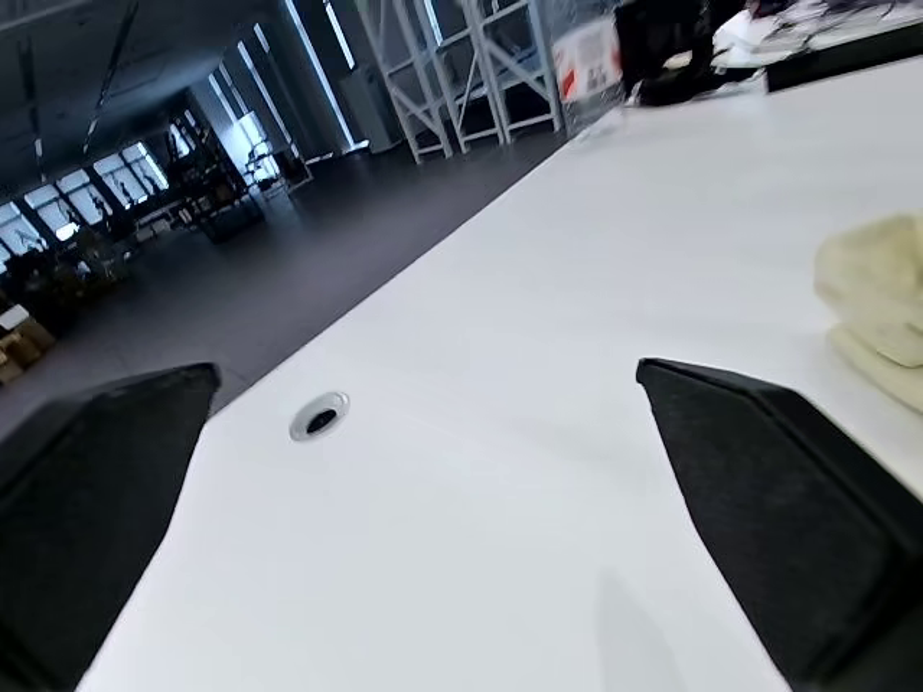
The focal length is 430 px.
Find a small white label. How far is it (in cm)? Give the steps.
Position in the image: (587, 61)
Endpoints: (556, 67), (618, 52)
Span in the image = √((618 − 556)² + (67 − 52)²) = 64 px
Actual span ≈ 10.5 cm
Distance = focal length × actual span ÷ span in the image = 430 × 10.5 ÷ 64 = 70.5 cm
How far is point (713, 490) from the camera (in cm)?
7.6
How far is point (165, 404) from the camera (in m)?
0.081
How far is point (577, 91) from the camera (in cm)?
77.1
